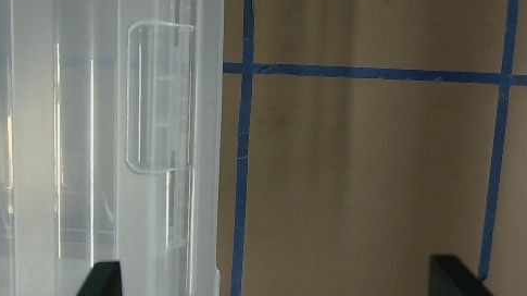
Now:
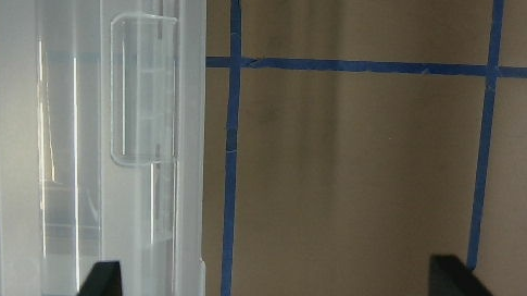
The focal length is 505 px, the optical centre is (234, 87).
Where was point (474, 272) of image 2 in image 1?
[484, 282]
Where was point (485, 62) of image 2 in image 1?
[498, 70]
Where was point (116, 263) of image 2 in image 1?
on the gripper
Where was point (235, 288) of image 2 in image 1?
[245, 295]
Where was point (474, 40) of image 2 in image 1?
[487, 48]
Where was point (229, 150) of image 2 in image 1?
[240, 156]
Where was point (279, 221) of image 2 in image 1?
[290, 227]
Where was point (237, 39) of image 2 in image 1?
[249, 45]
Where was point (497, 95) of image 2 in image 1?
[510, 103]
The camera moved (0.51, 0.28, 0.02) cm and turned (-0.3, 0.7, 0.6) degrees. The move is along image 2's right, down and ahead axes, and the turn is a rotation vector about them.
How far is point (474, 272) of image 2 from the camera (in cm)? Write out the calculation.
Match in image 1: (484, 282)
Lens distortion: small
Without the rotation = (484, 282) rotated by (0.3, -0.7, -0.6) degrees = (478, 275)
Shift in x = 478 - 474 = 4 px, too small to triangulate
Depth by eye ≈ 48.6 cm
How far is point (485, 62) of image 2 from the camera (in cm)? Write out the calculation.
Match in image 1: (498, 70)
Lens distortion: small
Without the rotation = (498, 70) rotated by (0.3, -0.7, -0.6) degrees = (490, 65)
Shift in x = 490 - 485 = 5 px, too small to triangulate
Depth by eye ≈ 45.9 cm
